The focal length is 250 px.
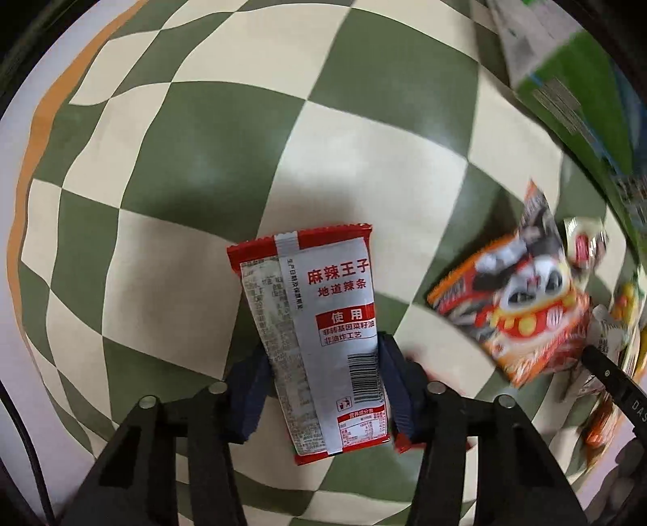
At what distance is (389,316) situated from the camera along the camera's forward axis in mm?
116

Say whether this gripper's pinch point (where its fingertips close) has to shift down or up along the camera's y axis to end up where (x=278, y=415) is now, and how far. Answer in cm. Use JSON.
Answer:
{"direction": "down", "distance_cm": 3.4}

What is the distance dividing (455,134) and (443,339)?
10.9 cm

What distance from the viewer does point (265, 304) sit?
9.7 centimetres

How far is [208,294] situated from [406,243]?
9.3 centimetres

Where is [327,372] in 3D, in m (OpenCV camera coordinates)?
(0.001, 0.039, 0.105)

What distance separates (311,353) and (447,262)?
77mm

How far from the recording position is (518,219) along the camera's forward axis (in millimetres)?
108

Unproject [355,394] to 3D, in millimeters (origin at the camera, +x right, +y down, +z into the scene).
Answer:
(14, 52, 108)

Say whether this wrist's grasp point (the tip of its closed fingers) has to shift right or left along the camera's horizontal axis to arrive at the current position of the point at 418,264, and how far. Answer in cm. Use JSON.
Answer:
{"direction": "right", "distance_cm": 4.5}

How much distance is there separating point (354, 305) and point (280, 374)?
4.3 centimetres

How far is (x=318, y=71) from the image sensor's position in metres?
0.10

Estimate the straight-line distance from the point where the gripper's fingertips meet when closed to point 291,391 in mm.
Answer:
32

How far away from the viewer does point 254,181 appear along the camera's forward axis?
101mm

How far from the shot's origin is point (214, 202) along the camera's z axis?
0.327 ft

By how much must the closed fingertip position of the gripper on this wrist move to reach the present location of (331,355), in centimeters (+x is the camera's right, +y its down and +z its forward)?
(0.3, -0.4, -2.7)

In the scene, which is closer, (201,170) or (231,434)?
(231,434)

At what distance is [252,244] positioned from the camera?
0.301 feet

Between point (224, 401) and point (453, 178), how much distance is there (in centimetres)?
13.7

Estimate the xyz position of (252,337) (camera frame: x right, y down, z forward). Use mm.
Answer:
(-33, 25, 110)

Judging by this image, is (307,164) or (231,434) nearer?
(231,434)

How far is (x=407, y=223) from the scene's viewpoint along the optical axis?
111 millimetres

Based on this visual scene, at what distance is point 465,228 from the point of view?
0.11 m

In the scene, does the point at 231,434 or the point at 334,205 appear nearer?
the point at 231,434

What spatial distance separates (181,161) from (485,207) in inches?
6.03
